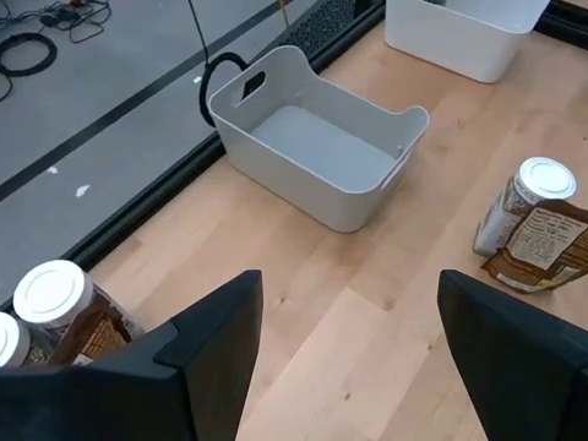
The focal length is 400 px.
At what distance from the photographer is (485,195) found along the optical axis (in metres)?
0.431

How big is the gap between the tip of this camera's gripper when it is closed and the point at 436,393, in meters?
0.266

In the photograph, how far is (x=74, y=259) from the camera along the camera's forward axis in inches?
14.81

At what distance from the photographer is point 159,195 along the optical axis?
41.6cm

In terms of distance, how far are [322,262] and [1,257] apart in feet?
4.549

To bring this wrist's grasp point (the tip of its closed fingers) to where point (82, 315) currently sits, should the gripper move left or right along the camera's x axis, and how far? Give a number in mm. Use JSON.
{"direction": "left", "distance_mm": 143}

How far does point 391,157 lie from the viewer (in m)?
0.457

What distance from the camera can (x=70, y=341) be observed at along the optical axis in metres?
0.239

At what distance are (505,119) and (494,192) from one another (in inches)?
4.98

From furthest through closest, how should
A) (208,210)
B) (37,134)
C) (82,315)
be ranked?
(37,134) → (208,210) → (82,315)

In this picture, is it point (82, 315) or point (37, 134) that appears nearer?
point (82, 315)

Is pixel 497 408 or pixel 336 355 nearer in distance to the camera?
pixel 497 408

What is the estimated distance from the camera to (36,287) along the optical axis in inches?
10.42

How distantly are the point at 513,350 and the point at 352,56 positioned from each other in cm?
56.2

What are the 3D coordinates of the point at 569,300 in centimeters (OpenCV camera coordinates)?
(26.2, 7.6, 36.2)

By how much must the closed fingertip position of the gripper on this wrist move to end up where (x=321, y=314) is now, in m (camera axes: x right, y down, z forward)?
(0.010, 0.065, 0.252)

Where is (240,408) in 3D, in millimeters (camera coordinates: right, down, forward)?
(-12, 42, 89)

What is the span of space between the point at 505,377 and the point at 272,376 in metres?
0.283

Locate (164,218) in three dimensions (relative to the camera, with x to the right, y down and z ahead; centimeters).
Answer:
(-13.4, -0.2, 42.0)

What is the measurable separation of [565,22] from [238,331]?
2.403 ft

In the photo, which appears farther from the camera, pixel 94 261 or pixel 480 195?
pixel 480 195

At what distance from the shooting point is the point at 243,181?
444 mm

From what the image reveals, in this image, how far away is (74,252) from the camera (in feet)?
1.235

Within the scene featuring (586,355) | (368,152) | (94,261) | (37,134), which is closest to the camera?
(586,355)

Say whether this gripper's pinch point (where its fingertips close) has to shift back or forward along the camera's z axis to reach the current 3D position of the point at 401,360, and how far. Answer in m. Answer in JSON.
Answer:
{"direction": "forward", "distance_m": 0.227}

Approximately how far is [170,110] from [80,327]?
63.93 inches

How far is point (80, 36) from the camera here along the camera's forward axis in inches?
79.90
